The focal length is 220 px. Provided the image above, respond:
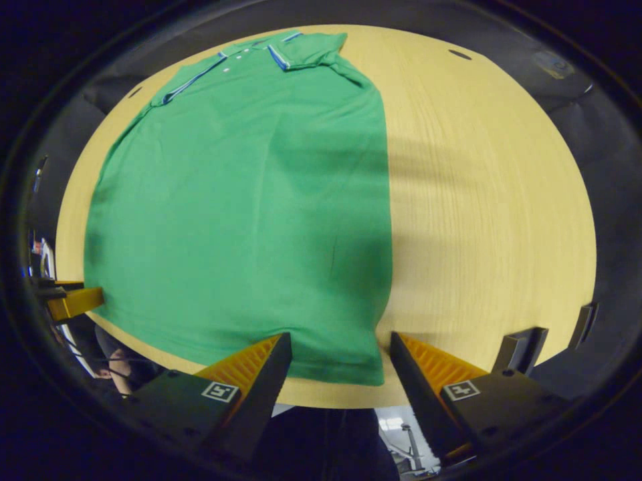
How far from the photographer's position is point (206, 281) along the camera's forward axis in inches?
5.73

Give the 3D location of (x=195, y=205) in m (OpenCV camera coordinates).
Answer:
(-0.105, -0.034, 0.155)

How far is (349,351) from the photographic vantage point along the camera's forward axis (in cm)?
12.9

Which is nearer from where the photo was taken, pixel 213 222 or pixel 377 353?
pixel 377 353

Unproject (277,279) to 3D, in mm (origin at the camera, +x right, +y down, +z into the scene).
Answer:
(-30, 30, 142)

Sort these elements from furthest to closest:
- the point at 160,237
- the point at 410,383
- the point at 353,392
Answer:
the point at 160,237 > the point at 353,392 > the point at 410,383

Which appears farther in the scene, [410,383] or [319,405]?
[319,405]

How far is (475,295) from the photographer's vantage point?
4.99 inches

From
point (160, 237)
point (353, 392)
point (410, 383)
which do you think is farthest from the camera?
point (160, 237)

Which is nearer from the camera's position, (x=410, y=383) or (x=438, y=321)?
(x=410, y=383)

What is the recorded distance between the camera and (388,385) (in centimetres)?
12.4

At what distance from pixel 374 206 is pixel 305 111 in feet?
0.385

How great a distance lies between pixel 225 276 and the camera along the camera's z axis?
5.71 inches

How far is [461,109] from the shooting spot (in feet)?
0.502

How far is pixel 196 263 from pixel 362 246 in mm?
128

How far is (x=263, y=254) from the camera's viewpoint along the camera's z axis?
14.5cm

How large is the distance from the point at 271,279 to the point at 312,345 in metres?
0.060

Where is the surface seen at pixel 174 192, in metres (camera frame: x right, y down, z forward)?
(-0.137, -0.051, 0.160)

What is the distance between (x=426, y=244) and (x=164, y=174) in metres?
0.244

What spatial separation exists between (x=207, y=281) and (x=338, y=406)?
0.156 m

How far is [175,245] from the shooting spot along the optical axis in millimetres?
152

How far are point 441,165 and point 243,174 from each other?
15.8cm

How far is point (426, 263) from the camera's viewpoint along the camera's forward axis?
0.444ft
